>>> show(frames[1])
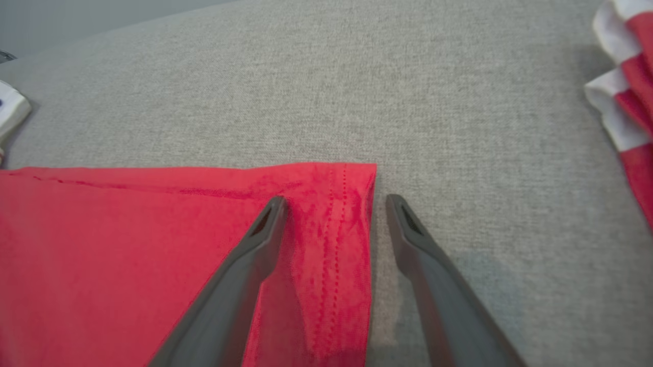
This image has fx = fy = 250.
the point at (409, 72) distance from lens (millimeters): 119
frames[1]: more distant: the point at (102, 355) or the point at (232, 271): point at (102, 355)
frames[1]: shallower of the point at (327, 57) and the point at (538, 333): point at (538, 333)
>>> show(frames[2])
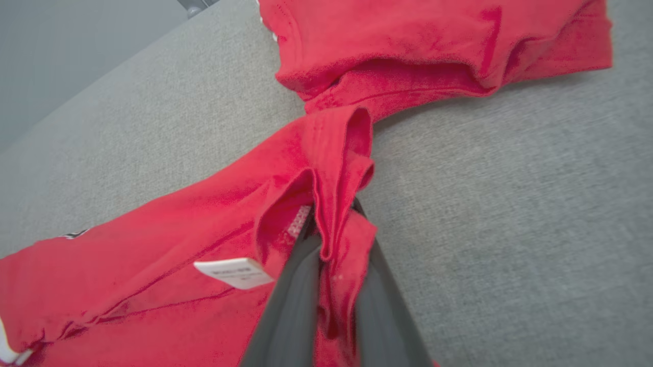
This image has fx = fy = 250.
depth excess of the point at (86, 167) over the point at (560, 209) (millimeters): 121
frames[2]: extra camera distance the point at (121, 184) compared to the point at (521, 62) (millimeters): 94
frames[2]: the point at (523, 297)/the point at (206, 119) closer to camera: point at (523, 297)
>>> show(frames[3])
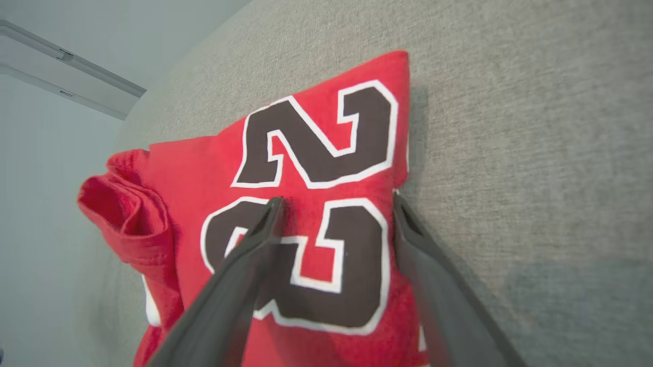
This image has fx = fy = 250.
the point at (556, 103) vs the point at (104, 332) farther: point at (104, 332)
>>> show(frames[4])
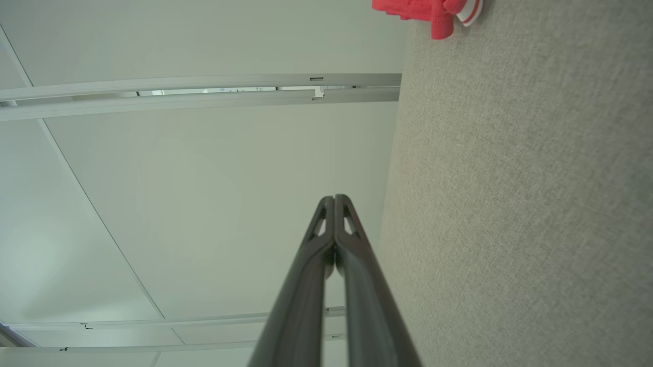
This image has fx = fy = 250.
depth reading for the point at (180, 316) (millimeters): 1122
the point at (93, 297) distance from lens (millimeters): 1003
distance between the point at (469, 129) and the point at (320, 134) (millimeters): 566
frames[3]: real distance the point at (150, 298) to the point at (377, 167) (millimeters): 172
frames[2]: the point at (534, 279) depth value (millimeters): 111
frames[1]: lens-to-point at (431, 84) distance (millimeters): 114
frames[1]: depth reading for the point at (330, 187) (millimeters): 104
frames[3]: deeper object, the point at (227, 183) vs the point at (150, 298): point at (150, 298)
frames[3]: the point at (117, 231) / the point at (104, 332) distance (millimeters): 230
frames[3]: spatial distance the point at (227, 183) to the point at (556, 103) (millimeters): 150
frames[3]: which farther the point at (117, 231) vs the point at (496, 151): point at (117, 231)
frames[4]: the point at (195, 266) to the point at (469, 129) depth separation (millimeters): 770
